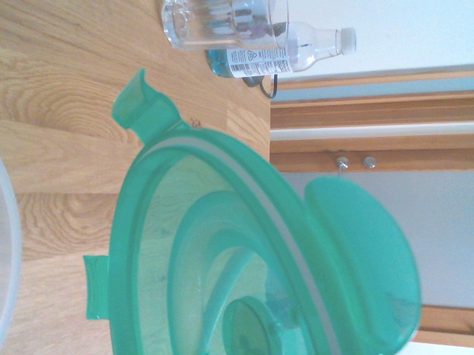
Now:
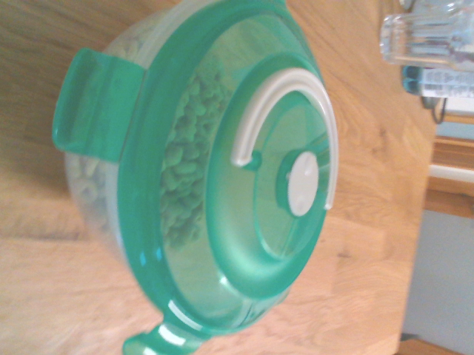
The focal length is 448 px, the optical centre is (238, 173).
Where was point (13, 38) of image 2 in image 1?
out of view
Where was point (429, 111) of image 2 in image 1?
[257, 88]
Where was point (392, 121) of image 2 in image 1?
[208, 110]
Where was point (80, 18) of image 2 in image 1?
out of view
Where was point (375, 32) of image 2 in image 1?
[153, 17]
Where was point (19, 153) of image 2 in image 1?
out of view
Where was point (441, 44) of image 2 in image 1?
[224, 22]
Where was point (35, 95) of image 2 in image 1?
out of view
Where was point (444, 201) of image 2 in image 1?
[317, 160]
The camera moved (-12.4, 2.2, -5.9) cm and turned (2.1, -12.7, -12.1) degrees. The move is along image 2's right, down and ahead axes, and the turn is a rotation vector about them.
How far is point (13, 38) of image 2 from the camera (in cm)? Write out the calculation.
In image 1: out of view, so can't triangulate
Depth ≈ 21.2 cm
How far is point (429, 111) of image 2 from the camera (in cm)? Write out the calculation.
In image 1: (257, 88)
Lens distortion: small
Without the rotation = (257, 88) rotated by (-2.1, 12.7, 12.1) degrees = (375, 119)
Parallax in x = 375 - 429 = -54 px
Pixels from centre = 375 - 238 = 137 px
Depth = (focal length · move right - pixels from centre · move ahead) / parallax = (448 · (-12.4) - 137 · (-5.9)) / (-54) = (-5555.2 - (-808.3)) / (-54) = -4746.9 / (-54) = 87.9 cm
